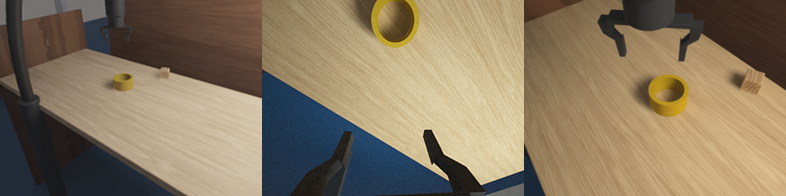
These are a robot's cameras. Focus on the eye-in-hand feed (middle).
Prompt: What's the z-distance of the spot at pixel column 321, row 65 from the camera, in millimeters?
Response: 323 millimeters

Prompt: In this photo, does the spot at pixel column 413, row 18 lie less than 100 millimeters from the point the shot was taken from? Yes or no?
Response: No

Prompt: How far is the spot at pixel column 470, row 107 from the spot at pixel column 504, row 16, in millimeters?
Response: 272 millimeters

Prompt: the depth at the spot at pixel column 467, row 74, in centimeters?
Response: 35.3 centimeters

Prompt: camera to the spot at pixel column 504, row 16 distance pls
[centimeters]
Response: 27.7 centimeters

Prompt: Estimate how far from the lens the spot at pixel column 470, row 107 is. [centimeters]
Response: 42.2 centimeters

